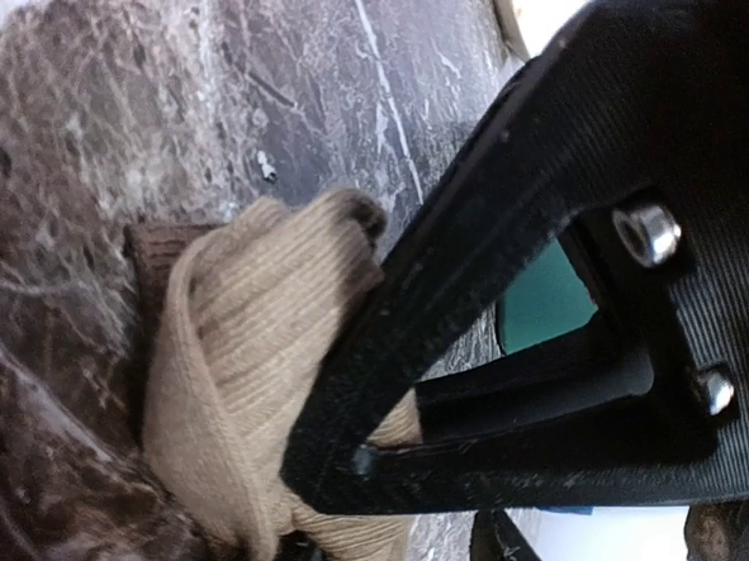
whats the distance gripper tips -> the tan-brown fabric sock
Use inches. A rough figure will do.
About 3 inches
